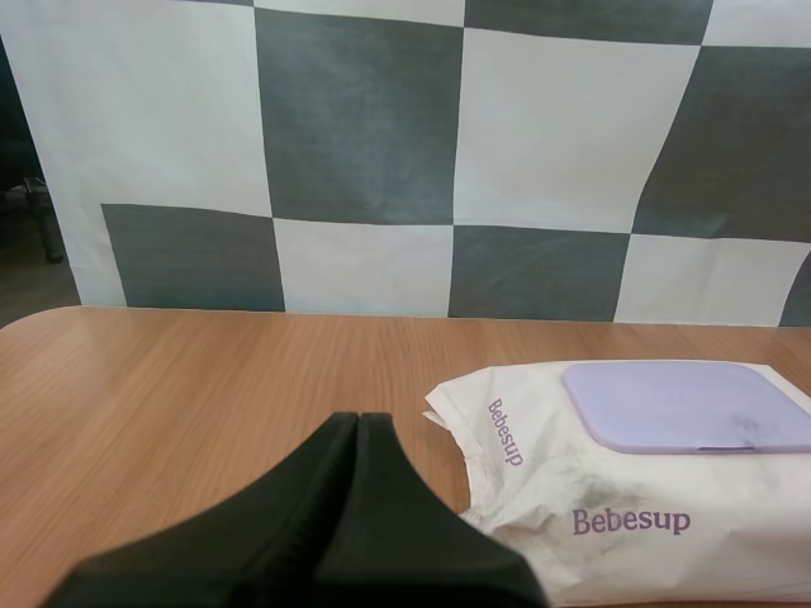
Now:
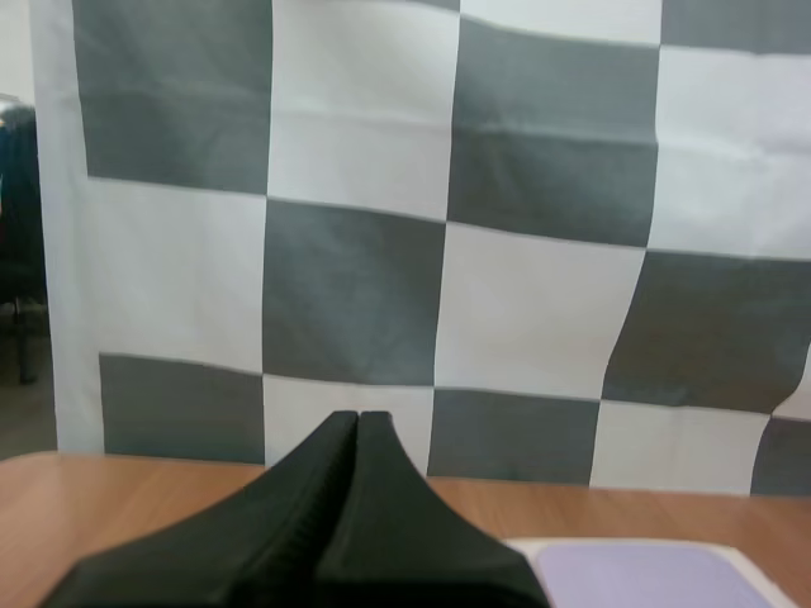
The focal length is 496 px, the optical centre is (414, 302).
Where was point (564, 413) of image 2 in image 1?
[591, 248]
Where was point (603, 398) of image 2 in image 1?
[634, 231]
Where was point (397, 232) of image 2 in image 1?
[407, 44]
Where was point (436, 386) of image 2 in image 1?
[456, 224]
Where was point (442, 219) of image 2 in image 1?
[459, 25]
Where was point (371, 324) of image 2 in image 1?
[384, 157]
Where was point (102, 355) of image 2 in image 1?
[104, 206]
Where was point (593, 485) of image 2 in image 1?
[617, 322]
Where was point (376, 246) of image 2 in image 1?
[384, 63]
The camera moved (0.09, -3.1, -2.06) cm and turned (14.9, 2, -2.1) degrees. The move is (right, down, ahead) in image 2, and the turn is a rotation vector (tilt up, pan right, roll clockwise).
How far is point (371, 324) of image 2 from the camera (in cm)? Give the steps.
In image 1: (384, 157)
Lens distortion: small
With the camera's turn undone = (384, 157) rotated by (-14.9, -2, 2.1) degrees = (371, 288)
Parallax in y = 288 − 324 = -36 px
Pixels from centre = 288 − 302 = -14 px
Depth = (focal length × move down − pixels from centre × move ahead) / parallax = (496 × (-3.1) − (-14) × (-2.06)) / (-36) = (-1537.6 − 28.84) / (-36) = -1566.44 / (-36) = 43.5 cm
